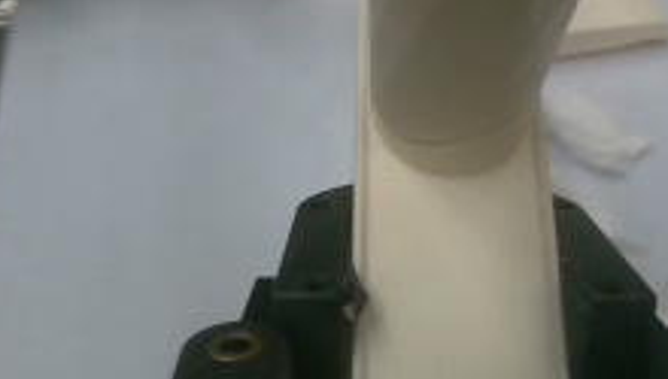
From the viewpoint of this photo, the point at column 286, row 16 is 318mm away.
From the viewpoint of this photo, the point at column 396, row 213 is 93mm away.
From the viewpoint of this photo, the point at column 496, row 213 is 91mm away.
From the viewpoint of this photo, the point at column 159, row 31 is 317mm away.
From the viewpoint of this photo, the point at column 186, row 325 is 234mm away.
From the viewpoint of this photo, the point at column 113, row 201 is 266mm away.
